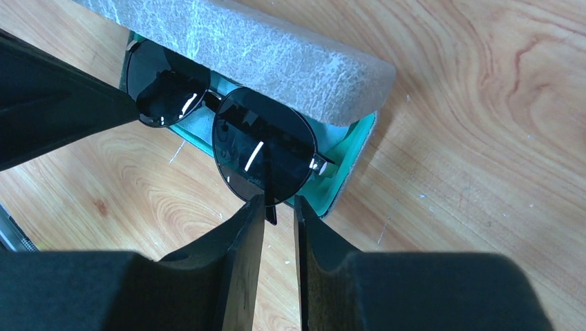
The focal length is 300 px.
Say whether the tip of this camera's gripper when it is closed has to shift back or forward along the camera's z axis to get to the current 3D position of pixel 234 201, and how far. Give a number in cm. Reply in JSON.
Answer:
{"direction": "forward", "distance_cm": 4.5}

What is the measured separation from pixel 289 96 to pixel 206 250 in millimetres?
46

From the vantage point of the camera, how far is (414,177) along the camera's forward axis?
147 millimetres

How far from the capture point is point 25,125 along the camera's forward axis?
13.9cm

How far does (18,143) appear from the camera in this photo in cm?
13.9

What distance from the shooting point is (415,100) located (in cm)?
14.1

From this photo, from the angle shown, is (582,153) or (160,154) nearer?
(582,153)

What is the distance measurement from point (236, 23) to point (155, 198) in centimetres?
18.3

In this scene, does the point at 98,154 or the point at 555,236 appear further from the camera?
the point at 98,154

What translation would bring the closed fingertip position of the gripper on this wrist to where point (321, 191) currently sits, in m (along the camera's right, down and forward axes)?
(0.022, -0.005, 0.004)

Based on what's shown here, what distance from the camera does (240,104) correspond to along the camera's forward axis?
150 millimetres

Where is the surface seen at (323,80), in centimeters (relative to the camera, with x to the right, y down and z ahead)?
(0.8, -2.0, 7.1)

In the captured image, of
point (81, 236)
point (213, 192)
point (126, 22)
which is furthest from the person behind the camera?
point (81, 236)

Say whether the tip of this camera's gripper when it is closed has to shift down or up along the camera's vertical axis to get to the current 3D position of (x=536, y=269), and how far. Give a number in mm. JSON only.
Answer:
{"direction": "down", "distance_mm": 28}

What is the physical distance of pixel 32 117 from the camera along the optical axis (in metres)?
0.139

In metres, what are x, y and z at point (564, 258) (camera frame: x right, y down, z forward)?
(0.119, 0.041, 0.128)

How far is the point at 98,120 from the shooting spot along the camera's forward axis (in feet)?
0.526

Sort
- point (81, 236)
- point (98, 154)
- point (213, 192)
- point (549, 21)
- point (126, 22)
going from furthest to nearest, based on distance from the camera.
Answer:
point (81, 236) > point (98, 154) > point (213, 192) > point (549, 21) > point (126, 22)

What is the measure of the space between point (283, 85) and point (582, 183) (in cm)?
13.3

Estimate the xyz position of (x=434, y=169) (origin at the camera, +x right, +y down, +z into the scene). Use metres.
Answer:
(0.070, 0.003, 0.143)

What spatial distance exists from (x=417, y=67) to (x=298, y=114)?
60 millimetres

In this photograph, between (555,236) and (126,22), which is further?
(555,236)

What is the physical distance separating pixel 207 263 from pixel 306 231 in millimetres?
39

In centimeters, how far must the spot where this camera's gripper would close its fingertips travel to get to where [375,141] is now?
5.8

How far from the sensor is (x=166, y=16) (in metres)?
0.086

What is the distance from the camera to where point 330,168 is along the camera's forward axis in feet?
0.490

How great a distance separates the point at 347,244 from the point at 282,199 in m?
0.069
